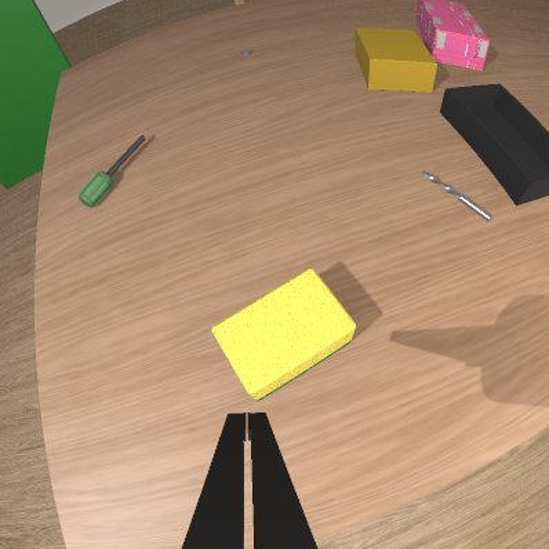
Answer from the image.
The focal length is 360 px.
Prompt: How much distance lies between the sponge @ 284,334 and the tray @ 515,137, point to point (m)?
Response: 0.412m

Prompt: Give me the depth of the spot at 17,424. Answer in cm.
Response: 102.8cm

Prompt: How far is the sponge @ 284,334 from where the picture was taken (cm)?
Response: 26.0cm

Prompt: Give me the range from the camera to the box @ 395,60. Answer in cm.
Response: 40.2cm

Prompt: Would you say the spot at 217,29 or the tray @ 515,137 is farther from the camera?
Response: the spot at 217,29

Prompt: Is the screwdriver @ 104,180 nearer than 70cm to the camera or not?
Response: yes

